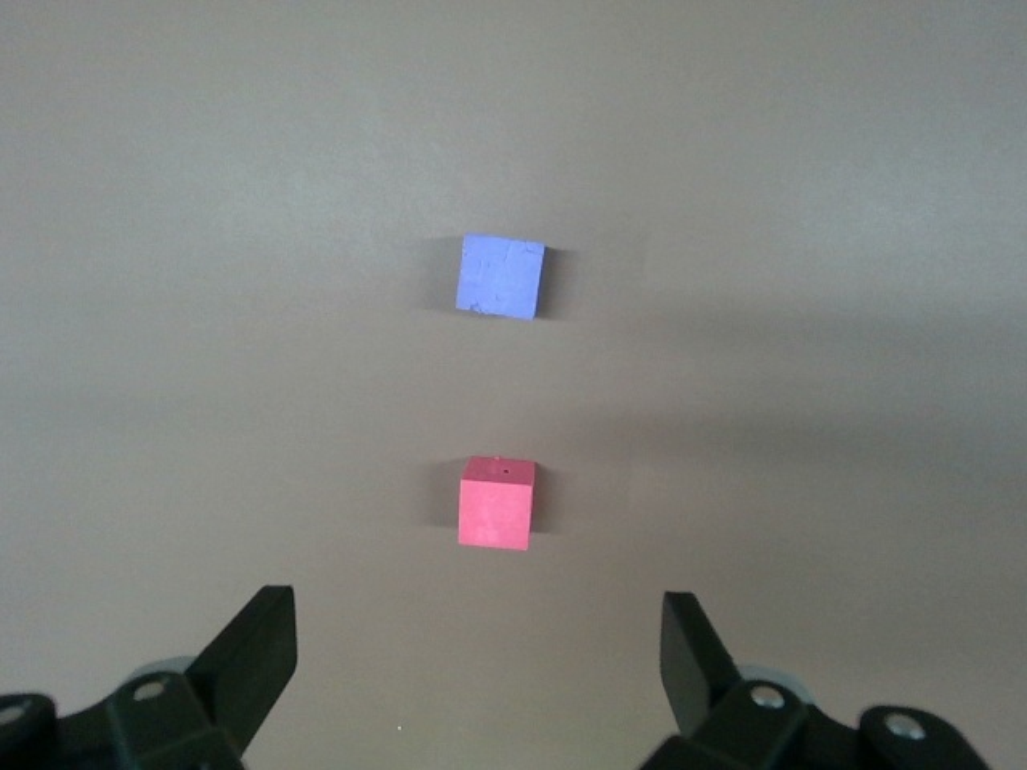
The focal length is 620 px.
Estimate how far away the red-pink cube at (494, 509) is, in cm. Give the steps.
True span ≈ 8.1 cm
Edges: (490, 548), (500, 457)
Span in the image = √((500 − 490)² + (548 − 457)²) = 92 px
Distance from the camera = focal length × true span ÷ span in the image = 620 × 8.1 ÷ 92 = 54.6 cm
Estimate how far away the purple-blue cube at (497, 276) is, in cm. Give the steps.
True span ≈ 6.5 cm
Edges: (459, 271), (543, 282)
Span in the image = √((543 − 459)² + (282 − 271)²) = 85 px
Distance from the camera = focal length × true span ÷ span in the image = 620 × 6.5 ÷ 85 = 47.4 cm
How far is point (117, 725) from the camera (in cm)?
9.6
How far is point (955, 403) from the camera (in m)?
0.536
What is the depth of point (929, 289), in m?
0.517
